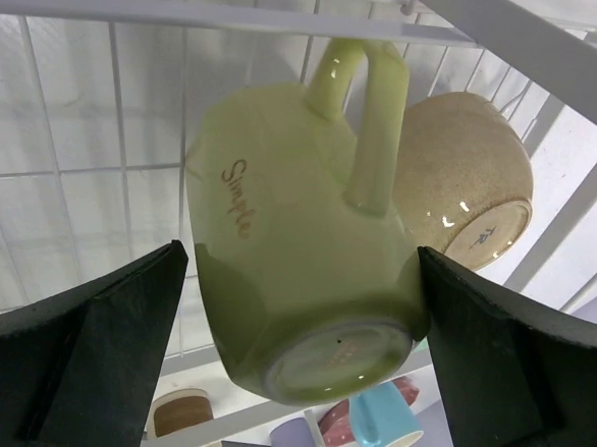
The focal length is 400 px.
For the next grasp on the dish rack located at (x=571, y=42), shift left or shift right?
Right
The dish rack located at (x=571, y=42) — how far ahead of the fingertips along the approach axis? Round it.
2 cm
